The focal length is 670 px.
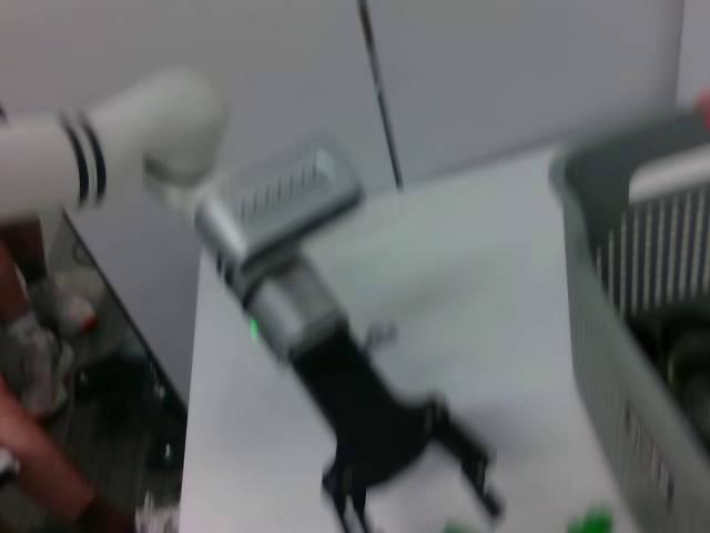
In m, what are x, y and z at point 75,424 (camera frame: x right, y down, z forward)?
(-0.689, 0.374, 1.636)

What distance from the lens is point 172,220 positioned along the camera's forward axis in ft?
2.648

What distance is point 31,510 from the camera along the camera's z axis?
1.487 m

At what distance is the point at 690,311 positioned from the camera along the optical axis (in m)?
0.542

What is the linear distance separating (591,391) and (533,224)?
239 mm

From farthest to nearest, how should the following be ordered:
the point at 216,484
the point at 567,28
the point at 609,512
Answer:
the point at 567,28, the point at 216,484, the point at 609,512

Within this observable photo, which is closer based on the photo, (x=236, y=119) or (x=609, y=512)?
(x=609, y=512)

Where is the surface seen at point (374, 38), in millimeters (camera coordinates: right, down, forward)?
(13, -241, 703)

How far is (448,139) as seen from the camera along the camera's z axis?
2.616 ft

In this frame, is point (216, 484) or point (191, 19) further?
point (191, 19)

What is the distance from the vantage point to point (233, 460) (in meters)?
0.556

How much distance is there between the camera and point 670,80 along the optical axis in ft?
2.619

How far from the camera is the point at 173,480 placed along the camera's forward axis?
143.7cm

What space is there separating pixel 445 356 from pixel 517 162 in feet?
0.951

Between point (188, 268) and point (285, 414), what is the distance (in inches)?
13.49

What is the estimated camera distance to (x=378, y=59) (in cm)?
71.9

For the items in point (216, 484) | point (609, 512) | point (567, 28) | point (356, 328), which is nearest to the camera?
point (609, 512)

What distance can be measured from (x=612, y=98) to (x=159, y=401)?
1.230 metres

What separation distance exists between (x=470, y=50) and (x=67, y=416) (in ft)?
4.533

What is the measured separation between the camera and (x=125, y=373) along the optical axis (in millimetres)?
1607

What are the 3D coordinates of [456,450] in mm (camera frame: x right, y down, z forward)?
(58, 111, 415)

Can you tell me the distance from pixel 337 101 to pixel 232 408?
1.151 ft

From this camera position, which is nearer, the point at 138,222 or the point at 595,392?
the point at 595,392
